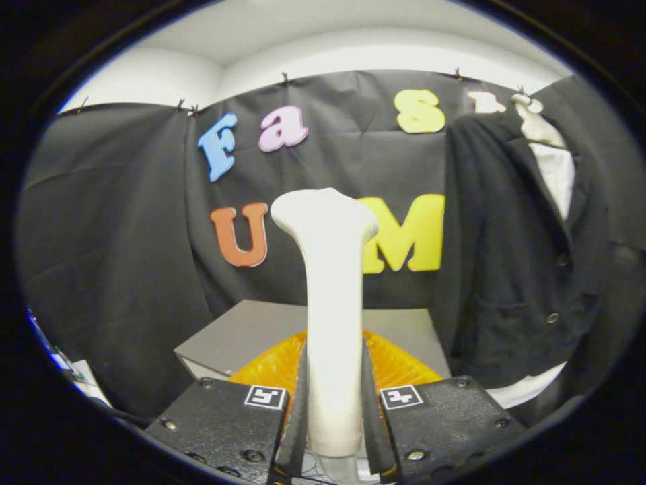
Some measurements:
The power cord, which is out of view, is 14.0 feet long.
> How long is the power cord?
14.0 feet
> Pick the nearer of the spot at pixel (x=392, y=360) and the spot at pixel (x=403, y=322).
The spot at pixel (x=392, y=360), I think.
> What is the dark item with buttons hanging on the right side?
It is a black jacket.
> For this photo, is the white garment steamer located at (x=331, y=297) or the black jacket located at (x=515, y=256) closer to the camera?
The white garment steamer is nearer.
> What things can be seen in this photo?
A white handheld object in a gripper, colorful letters on a black curtain, a dark jacket with a white garment under it, and a grey box-like surface are in view.
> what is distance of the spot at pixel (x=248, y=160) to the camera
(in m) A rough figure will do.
Looks like 0.81 m.
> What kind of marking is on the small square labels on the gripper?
Black and white square marker patterns
